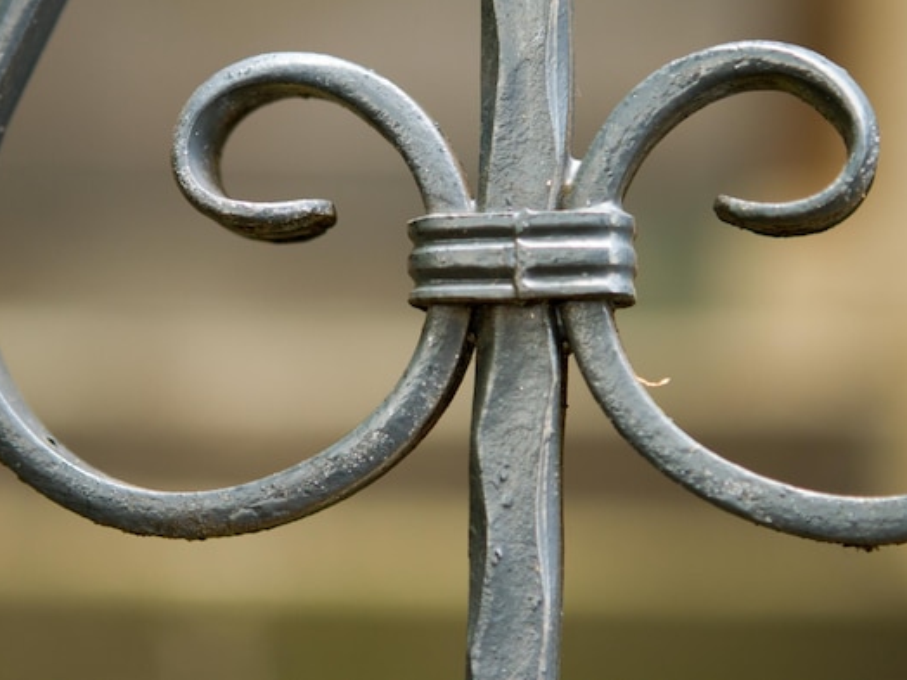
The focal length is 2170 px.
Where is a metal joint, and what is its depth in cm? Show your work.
Pixel: (523, 256)
Opposite edges: (409, 262), (634, 253)
Size in the image = √((634 - 409)² + (262 - 253)²) = 225 px
True size ≈ 3.6 cm
Depth = focal length × true size / size in the image = 2170 × 3.6 / 225 = 34.7 cm
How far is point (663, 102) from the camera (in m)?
0.35
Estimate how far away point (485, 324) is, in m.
0.35
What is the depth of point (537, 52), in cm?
36.0
